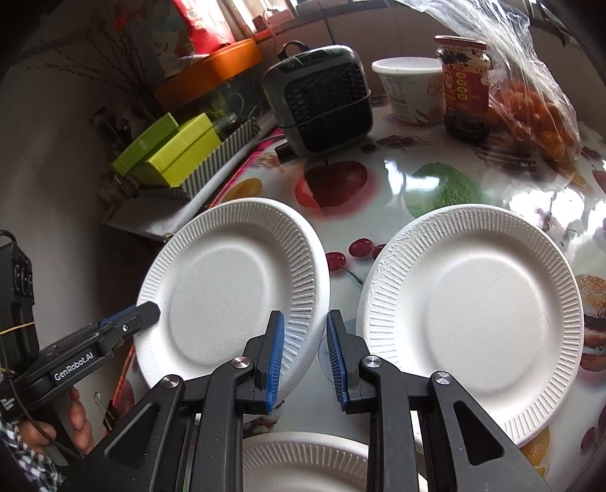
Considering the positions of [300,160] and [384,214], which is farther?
[300,160]

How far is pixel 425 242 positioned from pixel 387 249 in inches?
1.16

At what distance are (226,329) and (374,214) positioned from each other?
15.2 centimetres

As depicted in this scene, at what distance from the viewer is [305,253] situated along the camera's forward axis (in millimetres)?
146

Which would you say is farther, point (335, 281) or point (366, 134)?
point (366, 134)

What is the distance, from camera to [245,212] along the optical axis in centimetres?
18.5

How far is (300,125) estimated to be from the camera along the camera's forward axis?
0.229 meters

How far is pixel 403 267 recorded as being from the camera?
14.4 cm

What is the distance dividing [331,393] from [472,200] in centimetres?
19.5

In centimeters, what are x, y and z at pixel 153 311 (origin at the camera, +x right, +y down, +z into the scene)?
(-12.1, 4.4, 15.9)

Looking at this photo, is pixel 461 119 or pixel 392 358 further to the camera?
pixel 461 119

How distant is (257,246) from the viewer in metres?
0.173

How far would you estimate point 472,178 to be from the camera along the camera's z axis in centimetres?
17.7

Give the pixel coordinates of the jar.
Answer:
(464, 86)

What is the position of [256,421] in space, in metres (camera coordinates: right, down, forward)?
(-0.033, 0.115, 0.133)

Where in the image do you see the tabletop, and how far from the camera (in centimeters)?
(352,227), 19.8 centimeters

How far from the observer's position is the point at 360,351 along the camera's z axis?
0.086 metres

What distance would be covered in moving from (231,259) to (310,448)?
5.72 inches

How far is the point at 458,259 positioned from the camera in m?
0.137
